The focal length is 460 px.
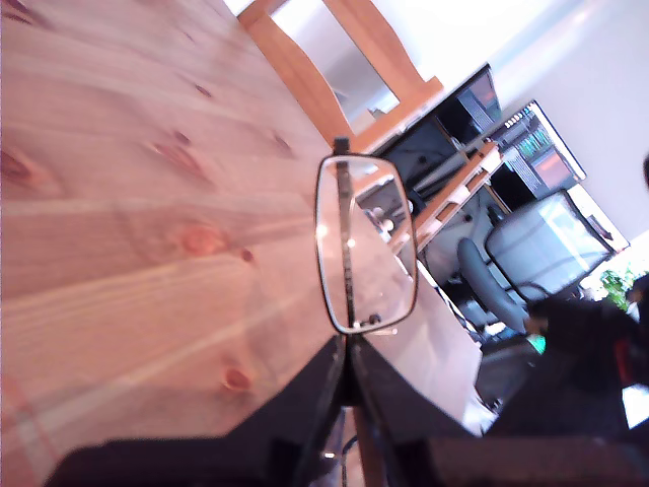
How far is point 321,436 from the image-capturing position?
0.090m

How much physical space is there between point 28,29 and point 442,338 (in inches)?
18.60

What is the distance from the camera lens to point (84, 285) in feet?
0.684

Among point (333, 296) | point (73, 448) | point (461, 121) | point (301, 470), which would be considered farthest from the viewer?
point (461, 121)

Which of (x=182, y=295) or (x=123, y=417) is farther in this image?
(x=182, y=295)

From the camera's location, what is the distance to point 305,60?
2.514 feet

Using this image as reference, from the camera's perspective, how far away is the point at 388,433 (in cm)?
8.0

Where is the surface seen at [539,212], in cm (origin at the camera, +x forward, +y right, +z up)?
(291.6, 131.9, 23.1)

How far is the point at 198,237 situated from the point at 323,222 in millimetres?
187

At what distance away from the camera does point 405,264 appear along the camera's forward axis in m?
0.135

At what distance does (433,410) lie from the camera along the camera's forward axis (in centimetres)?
8.8

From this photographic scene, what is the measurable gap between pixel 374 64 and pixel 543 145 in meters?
2.865

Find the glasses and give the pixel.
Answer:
(321, 245)

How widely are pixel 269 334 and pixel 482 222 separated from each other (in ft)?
10.718

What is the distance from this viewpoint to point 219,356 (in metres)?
0.245

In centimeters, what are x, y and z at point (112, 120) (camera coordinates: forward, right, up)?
(30.0, -14.3, 8.4)

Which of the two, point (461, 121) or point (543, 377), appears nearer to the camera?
point (543, 377)

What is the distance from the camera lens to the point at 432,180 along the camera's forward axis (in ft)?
10.997
